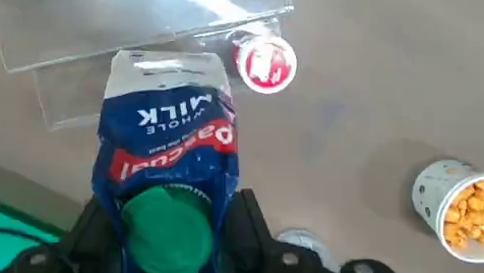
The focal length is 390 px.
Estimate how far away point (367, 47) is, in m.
0.49
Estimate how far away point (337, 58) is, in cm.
49.5
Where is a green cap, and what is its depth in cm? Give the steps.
Location: (165, 219)
Endpoints: (128, 237), (210, 227)
Span in the image = √((210 − 128)² + (237 − 227)²) = 83 px
Actual span ≈ 2.5 cm
Distance from the camera = focal length × actual span ÷ span in the image = 390 × 2.5 ÷ 83 = 11.7 cm
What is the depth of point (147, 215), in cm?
11.7
